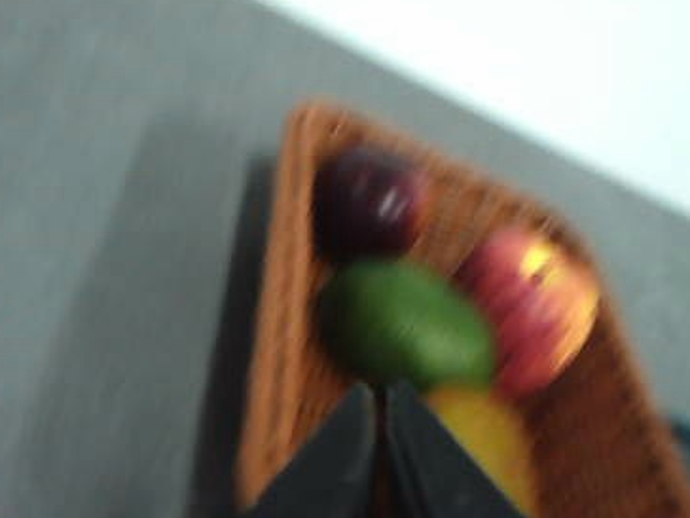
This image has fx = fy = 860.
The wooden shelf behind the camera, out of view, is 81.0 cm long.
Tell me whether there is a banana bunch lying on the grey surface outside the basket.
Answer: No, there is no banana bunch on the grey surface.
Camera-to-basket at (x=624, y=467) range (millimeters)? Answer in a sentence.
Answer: It's about 378 millimeters away.
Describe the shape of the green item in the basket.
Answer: oval, rounded
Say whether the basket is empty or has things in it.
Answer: has things in it
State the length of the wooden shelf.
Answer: The wooden shelf is 81.0 cm long.
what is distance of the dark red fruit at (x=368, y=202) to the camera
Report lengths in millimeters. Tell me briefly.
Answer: 420 millimeters.
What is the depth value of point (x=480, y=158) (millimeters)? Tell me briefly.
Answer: Approximately 701 millimeters.
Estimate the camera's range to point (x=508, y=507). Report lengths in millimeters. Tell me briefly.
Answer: Around 88 millimeters.
